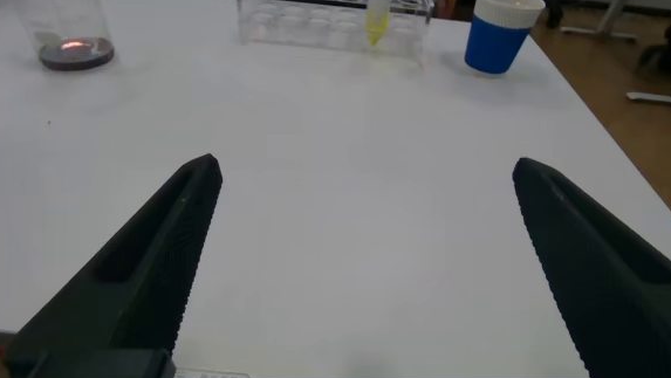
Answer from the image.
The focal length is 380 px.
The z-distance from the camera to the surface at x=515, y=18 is 423 mm.
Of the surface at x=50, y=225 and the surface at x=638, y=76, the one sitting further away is the surface at x=638, y=76.
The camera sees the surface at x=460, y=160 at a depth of 360 mm.
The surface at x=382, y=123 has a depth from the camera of 392 mm.
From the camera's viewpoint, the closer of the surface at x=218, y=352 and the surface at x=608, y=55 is the surface at x=218, y=352.
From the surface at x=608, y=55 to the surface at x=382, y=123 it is 2767 mm.
